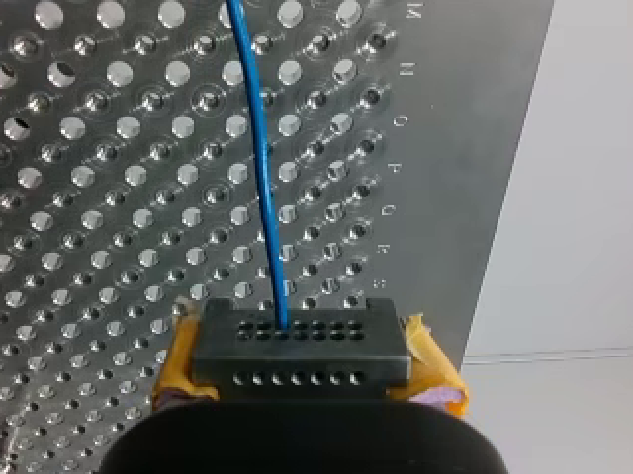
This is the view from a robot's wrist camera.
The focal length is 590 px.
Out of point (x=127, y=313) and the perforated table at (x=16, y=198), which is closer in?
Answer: The perforated table at (x=16, y=198).
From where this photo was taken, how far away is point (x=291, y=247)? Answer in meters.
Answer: 0.260 meters.
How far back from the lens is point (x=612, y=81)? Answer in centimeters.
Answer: 86.5 centimeters.
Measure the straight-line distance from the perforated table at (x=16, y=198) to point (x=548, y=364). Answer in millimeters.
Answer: 1232 millimeters.
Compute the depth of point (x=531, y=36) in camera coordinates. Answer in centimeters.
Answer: 22.0 centimeters.
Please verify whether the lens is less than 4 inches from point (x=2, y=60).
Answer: Nope.
